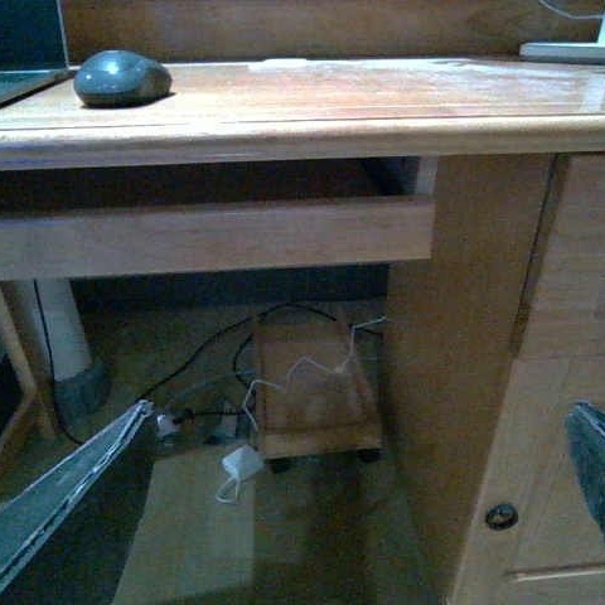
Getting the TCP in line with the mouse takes 16.1 centimetres to the left and 3.1 centimetres up.
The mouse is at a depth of 37.8 centimetres.
